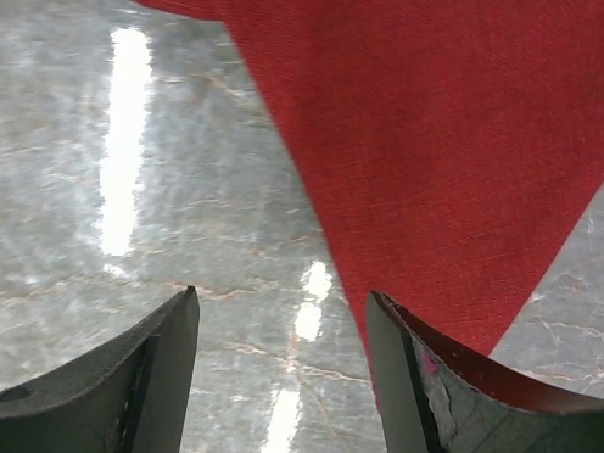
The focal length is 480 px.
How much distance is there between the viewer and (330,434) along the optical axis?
0.23m

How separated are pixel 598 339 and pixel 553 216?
0.07 m

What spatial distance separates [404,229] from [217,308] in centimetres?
8.8

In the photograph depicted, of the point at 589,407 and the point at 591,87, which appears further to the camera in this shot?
the point at 591,87

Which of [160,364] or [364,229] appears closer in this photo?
[160,364]

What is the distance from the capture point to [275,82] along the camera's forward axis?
0.17 meters

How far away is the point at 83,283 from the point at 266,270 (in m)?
0.08

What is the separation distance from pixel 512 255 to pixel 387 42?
3.90 inches

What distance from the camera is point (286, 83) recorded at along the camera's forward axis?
0.17 meters

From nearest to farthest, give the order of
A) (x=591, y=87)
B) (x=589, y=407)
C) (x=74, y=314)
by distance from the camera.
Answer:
(x=589, y=407), (x=591, y=87), (x=74, y=314)

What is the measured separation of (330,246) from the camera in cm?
19.8

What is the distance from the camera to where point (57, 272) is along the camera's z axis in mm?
203

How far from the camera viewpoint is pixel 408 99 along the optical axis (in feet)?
0.58

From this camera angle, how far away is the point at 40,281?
0.671 feet

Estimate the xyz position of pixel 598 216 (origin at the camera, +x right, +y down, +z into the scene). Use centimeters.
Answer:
(11.9, -0.4, 19.4)

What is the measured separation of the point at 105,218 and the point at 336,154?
9.8 centimetres

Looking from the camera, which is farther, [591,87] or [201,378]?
[201,378]

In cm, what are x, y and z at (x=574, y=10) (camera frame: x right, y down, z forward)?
(9.3, -7.4, 16.5)

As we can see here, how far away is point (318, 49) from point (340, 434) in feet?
0.58

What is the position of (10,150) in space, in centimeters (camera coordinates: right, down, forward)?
(-11.6, -3.0, 18.4)

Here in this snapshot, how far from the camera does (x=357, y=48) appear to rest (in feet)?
0.56

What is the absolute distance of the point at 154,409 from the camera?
0.10 m

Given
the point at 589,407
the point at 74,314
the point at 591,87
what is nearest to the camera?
the point at 589,407
